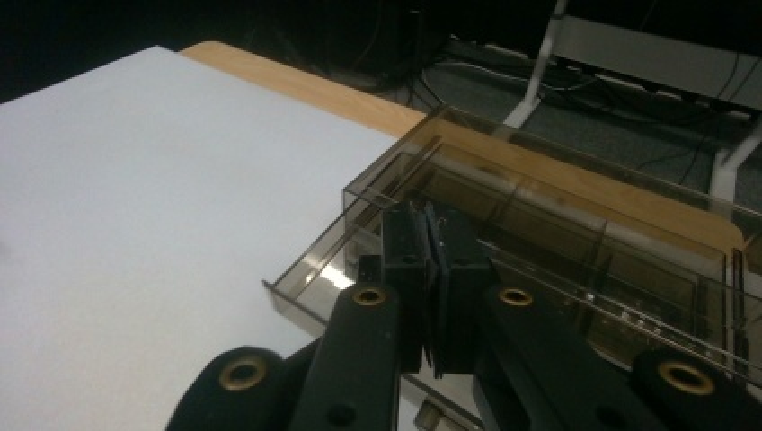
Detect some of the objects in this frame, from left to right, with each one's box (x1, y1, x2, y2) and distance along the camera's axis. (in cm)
1. black cable: [343, 75, 406, 95]; 167.1 cm
2. white metal desk frame: [503, 0, 762, 201]; 138.0 cm
3. black cable: [554, 92, 618, 117]; 170.2 cm
4. black cable: [602, 81, 712, 126]; 167.8 cm

